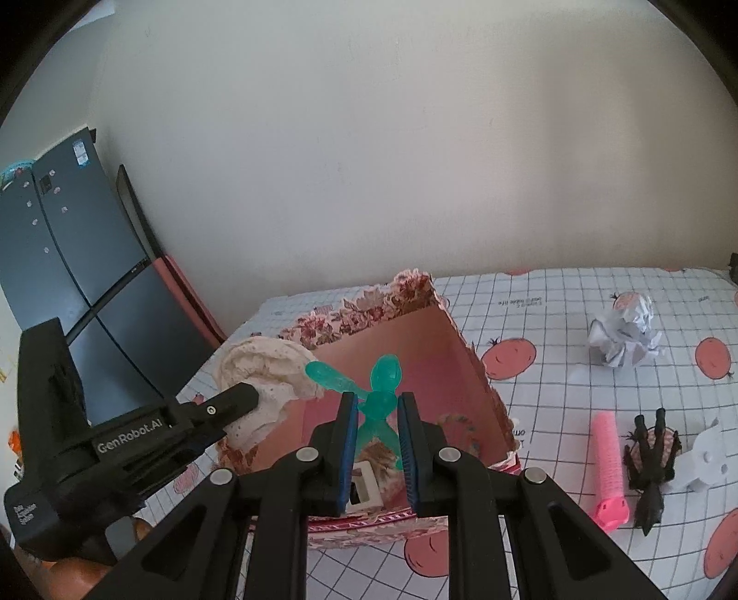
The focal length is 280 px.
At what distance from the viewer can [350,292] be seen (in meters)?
0.623

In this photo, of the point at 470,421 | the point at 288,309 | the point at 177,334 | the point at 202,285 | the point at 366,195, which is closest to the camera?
the point at 470,421

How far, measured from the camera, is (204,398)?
1.874 feet

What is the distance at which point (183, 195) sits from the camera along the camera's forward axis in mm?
795

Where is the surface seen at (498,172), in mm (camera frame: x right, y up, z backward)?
(208, 247, -386)

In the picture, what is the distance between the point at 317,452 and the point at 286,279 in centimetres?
79.1

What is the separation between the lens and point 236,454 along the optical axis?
216 millimetres

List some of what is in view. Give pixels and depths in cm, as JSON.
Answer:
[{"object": "green clip", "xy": [378, 397], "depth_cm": 12.3}, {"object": "pink box", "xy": [406, 319], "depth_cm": 33.9}]

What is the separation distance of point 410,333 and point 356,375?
0.315 feet

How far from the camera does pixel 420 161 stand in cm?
43.5

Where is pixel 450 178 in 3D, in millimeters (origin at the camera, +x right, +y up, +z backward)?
(136, 251, -434)

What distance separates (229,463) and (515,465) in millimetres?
224

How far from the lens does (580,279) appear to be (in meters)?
0.341

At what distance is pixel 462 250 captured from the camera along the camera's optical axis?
1.686ft

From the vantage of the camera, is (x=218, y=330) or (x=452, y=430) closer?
(x=452, y=430)

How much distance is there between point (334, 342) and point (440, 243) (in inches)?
12.11

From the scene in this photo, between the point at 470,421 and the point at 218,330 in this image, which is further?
the point at 218,330

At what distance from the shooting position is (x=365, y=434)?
126mm
